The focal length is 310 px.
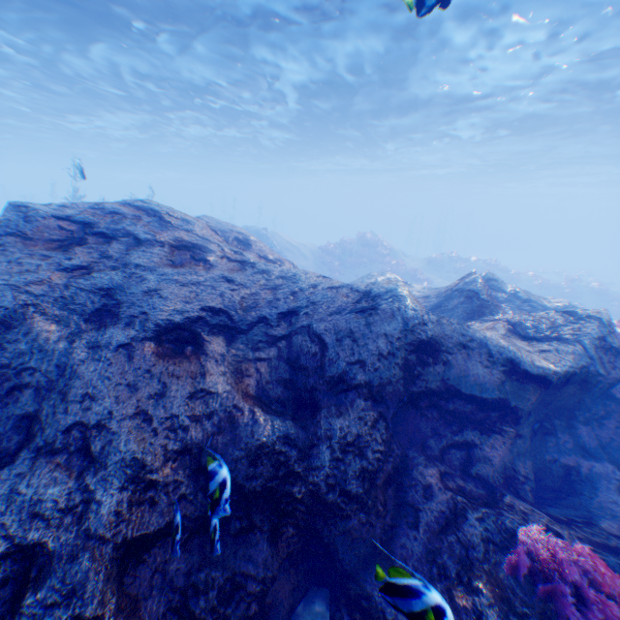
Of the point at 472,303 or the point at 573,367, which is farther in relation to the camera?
the point at 472,303

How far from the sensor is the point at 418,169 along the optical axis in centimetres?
4162

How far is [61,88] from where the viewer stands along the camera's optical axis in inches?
764

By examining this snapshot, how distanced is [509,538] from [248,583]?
119 inches

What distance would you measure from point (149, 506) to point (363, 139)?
31.1m

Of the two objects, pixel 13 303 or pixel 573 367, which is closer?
pixel 13 303

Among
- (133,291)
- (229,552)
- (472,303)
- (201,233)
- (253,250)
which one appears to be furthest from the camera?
(253,250)

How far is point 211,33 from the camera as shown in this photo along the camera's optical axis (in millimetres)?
12930

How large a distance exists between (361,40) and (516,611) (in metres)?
17.3

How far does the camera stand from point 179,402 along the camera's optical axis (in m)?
3.67

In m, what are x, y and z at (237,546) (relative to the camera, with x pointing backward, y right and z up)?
(-3.26, -0.76, -2.49)

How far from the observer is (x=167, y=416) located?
11.6ft

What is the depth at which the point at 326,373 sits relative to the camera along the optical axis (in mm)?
4535

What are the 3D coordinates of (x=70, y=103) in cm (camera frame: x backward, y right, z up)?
(-2194, -1697, 1464)

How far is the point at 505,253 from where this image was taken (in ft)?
240

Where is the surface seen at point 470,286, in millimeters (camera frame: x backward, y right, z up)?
(-7812, 4041, 598)

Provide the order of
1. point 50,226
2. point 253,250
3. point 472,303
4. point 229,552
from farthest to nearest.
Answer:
point 253,250
point 472,303
point 50,226
point 229,552

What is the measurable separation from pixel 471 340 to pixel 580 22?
1448 cm

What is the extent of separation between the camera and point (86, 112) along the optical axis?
23922mm

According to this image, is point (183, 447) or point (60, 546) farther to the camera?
point (183, 447)

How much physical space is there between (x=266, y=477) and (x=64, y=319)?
124 inches

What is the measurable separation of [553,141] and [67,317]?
118 ft

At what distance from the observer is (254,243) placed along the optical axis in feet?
28.5
